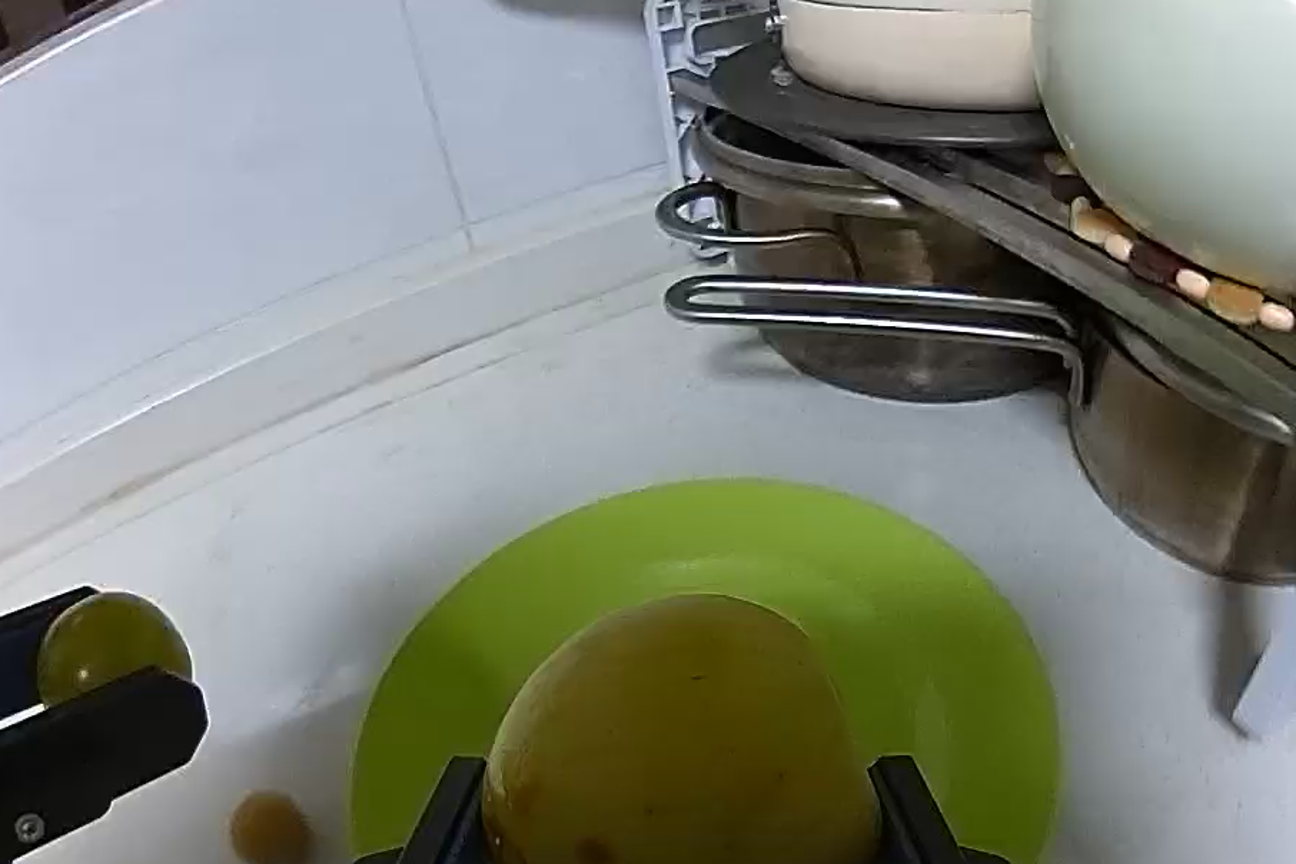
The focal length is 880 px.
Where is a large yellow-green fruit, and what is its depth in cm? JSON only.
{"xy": [678, 796], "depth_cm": 9.1}
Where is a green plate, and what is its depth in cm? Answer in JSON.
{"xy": [933, 661], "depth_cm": 27.5}
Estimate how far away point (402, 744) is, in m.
0.275
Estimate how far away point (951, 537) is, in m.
0.332
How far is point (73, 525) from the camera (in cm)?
43.1
